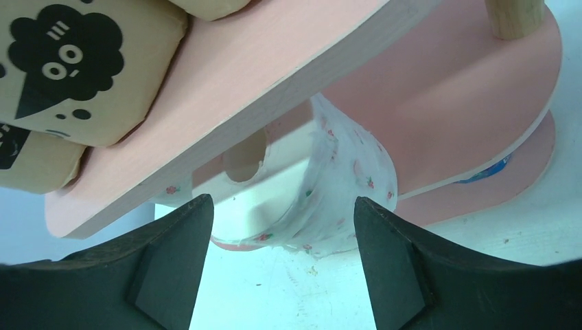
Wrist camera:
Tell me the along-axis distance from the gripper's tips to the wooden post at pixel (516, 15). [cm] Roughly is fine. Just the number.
11

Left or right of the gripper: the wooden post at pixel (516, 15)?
right

